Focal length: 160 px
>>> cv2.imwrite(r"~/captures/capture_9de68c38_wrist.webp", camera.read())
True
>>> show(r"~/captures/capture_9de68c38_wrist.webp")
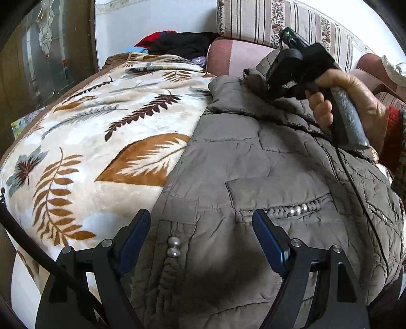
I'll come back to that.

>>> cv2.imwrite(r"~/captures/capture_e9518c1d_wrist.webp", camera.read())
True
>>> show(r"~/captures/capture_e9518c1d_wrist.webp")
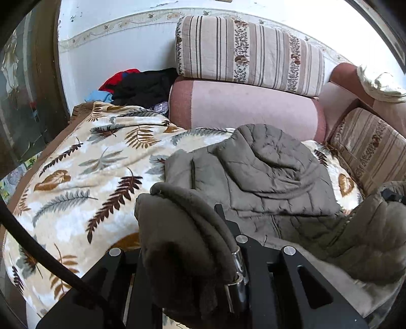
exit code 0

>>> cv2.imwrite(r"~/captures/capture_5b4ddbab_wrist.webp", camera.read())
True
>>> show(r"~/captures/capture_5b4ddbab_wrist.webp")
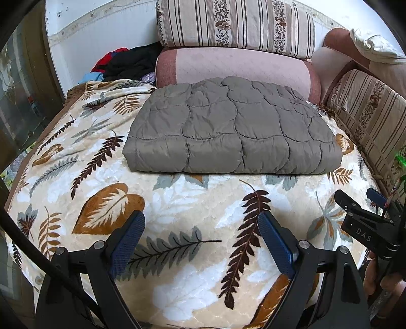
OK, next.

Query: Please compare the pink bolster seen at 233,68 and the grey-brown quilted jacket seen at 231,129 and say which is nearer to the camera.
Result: The nearer one is the grey-brown quilted jacket.
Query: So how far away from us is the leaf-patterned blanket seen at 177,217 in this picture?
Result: It's about 26 centimetres away.
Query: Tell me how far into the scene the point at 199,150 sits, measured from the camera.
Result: Approximately 27 centimetres.
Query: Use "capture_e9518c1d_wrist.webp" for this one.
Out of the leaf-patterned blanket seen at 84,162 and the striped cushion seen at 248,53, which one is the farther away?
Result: I'd go with the striped cushion.
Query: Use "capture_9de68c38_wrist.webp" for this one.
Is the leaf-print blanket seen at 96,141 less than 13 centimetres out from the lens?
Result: nope
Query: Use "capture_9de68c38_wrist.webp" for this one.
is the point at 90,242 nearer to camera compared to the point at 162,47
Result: yep
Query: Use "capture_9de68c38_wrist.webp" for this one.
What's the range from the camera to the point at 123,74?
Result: The depth is 50 centimetres.
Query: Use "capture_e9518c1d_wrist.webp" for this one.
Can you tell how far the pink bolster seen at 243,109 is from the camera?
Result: I'd estimate 60 centimetres.
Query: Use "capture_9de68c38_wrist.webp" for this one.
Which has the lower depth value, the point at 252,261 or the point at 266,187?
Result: The point at 252,261.
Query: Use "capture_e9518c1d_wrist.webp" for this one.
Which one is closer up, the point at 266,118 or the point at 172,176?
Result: It looks like the point at 172,176 is nearer.
